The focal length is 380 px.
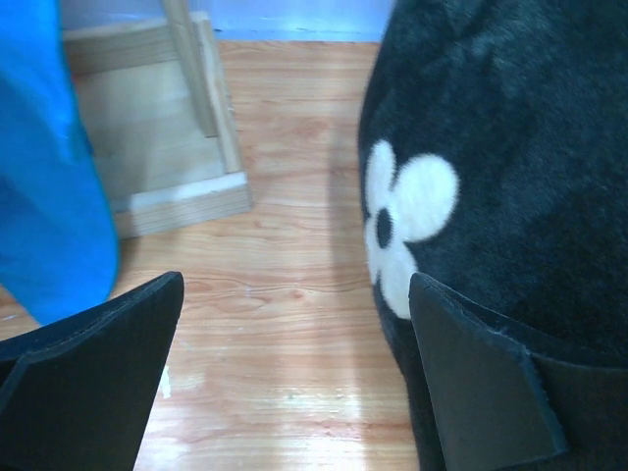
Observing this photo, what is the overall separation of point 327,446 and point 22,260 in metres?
0.302

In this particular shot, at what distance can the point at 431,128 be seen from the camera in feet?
0.600

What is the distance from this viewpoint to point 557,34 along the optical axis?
14.0 centimetres

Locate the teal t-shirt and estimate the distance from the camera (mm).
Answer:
[44,167], 222 mm

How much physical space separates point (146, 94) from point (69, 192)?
9.48 inches

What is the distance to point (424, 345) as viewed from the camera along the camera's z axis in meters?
0.131

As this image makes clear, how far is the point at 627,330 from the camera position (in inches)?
4.17

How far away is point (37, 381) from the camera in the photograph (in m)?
0.071

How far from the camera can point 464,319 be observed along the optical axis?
0.098m

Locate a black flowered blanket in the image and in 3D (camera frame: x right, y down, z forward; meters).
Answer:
(510, 129), at (0.077, -0.040, 0.146)

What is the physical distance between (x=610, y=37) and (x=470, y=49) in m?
0.054

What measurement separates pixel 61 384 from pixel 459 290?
0.451ft

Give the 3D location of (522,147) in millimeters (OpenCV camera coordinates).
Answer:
(78, -32, 140)

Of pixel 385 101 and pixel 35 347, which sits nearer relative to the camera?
pixel 35 347

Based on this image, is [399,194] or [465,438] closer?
[465,438]

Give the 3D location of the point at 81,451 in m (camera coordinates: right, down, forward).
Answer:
(-0.052, 0.050, 0.086)

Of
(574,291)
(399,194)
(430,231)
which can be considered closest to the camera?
(574,291)

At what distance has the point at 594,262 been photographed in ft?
0.378

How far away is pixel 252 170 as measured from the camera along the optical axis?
0.411 metres
